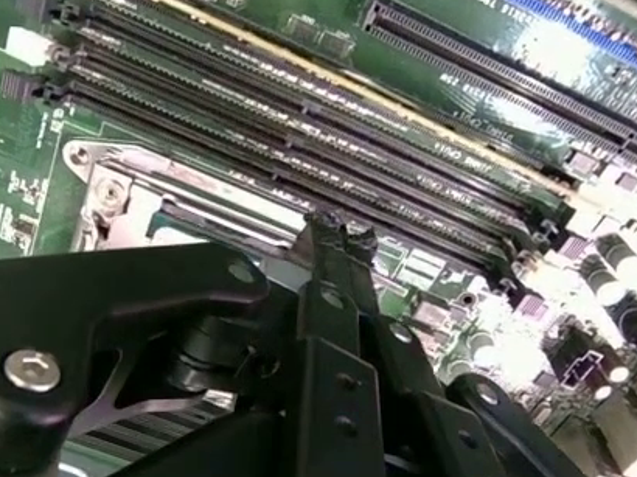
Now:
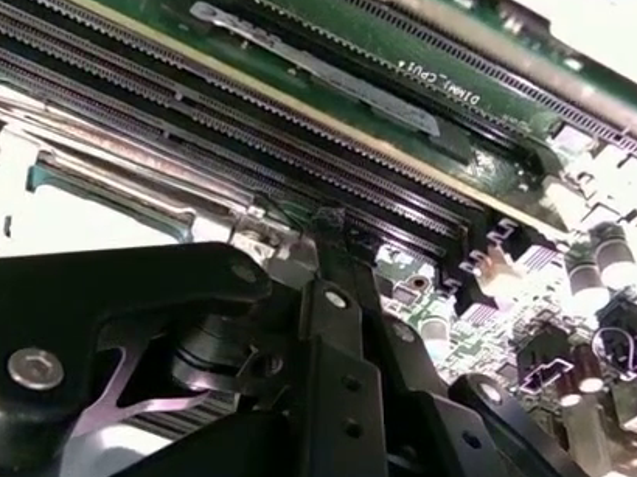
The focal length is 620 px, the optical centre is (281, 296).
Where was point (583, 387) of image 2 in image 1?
[612, 377]
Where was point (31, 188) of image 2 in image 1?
[150, 234]
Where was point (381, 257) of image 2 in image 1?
[437, 279]
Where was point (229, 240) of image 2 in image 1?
hidden
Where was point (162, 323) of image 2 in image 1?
on the gripper
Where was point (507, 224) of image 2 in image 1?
[547, 225]
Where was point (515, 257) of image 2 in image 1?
[557, 249]
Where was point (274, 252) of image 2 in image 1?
hidden
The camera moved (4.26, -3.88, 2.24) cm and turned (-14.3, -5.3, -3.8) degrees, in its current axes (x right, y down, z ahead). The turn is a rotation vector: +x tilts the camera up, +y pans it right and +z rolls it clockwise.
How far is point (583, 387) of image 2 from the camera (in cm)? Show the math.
Match in image 1: (612, 377)
Lens distortion: small
With the camera's turn undone = (612, 377) rotated by (14.3, 5.3, 3.8) degrees = (686, 247)
Disparity in y = 247 - 387 = -140 px
Pixels from centre = 247 - 296 = -49 px
Depth = (focal length · move down - pixels from centre · move ahead) / disparity = (620 · (-3.88) - (-49) · 2.24) / (-140) = (-2405.6 - (-109.76)) / (-140) = -2295.84 / (-140) = 16.4 cm
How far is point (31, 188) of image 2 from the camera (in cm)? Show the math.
Match in image 1: (150, 234)
Lens distortion: small
With the camera's turn undone = (150, 234) rotated by (14.3, 5.3, 3.8) degrees = (213, 65)
Disparity in x = 213 - 31 = 182 px
Pixels from centre = 213 - 281 = -68 px
Depth = (focal length · move right - pixels from centre · move ahead) / disparity = (620 · 4.26 - (-68) · 2.24) / 182 = (2641.2 - (-152.32)) / 182 = 2793.52 / 182 = 15.3 cm
